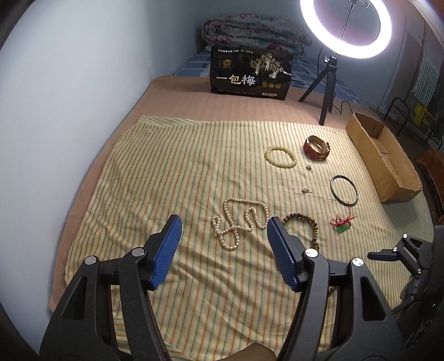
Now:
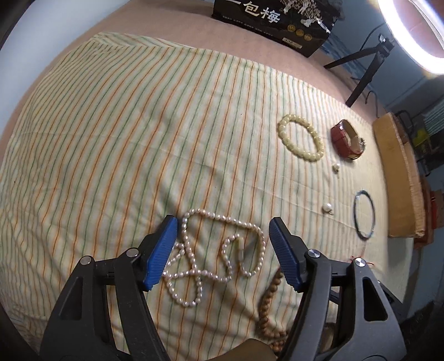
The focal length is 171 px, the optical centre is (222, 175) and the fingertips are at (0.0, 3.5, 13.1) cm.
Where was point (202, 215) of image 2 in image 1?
[232, 200]
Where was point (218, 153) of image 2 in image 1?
[235, 174]
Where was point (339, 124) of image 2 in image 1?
[306, 140]
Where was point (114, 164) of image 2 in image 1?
[185, 186]
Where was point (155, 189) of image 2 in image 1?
[208, 193]
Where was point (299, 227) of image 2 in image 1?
[287, 201]
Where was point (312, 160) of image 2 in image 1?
[290, 166]
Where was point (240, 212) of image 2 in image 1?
[251, 197]
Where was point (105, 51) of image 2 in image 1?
[155, 130]
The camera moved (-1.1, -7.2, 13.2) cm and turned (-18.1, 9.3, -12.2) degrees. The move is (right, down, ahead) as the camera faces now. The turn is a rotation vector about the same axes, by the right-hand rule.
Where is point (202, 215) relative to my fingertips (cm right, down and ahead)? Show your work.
Same point in image 1: (232, 200)
Lens distortion: small
With the camera's turn undone = (232, 200) rotated by (18.1, -9.3, 12.2) degrees = (204, 144)
Shift in y = 144 - 215 = -71 px
Pixels from centre = 144 - 175 = -31 px
Depth = (focal length * move down - pixels from centre * move ahead) / shift = (171 * (-7.2) - (-31) * 13.2) / (-71) = (-1231.2 - (-409.2)) / (-71) = -822 / (-71) = 11.6 cm
Right of the camera = (x - centre x) * depth / focal length = (202 - 222) * 11.6 / 171 = -1.4 cm
Down from the camera = (y - centre y) * depth / focal length = (215 - 175) * 11.6 / 171 = 2.7 cm
From the fingertips = (right, down, depth) - fingertips = (-1.4, 2.7, 11.6) - (0.0, 3.5, 13.1) = (-1.4, -0.8, -1.5) cm
Is that point where the fingertips would close? maybe
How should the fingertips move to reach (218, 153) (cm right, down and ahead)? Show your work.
Same point in image 1: (235, 174)
Lens distortion: small
With the camera's turn undone = (235, 174) rotated by (18.1, -9.3, 12.2) degrees = (213, 118)
Shift in y = 118 - 153 = -35 px
Pixels from centre = 118 - 175 = -57 px
Depth = (focal length * move down - pixels from centre * move ahead) / shift = (171 * (-7.2) - (-57) * 13.2) / (-35) = (-1231.2 - (-752.4)) / (-35) = -478.8 / (-35) = 13.7 cm
Right of the camera = (x - centre x) * depth / focal length = (218 - 222) * 13.7 / 171 = -0.3 cm
Down from the camera = (y - centre y) * depth / focal length = (153 - 175) * 13.7 / 171 = -1.8 cm
From the fingertips = (right, down, depth) - fingertips = (-0.3, -1.8, 13.7) - (0.0, 3.5, 13.1) = (-0.3, -5.3, 0.6) cm
Is that point where the fingertips would close? no
